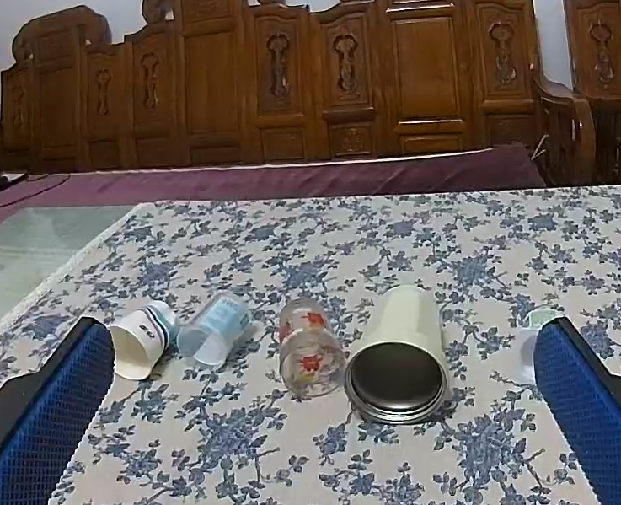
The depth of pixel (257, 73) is 162.2 cm.
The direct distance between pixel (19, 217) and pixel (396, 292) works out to 100.0 cm.
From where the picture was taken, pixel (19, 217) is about 112.5 cm away.
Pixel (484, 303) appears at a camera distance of 60.2 cm.
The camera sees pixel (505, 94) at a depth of 143.2 cm.
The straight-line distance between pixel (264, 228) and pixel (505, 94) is 96.0 cm.
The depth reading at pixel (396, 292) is 53.0 cm.
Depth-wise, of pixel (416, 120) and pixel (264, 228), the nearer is pixel (264, 228).
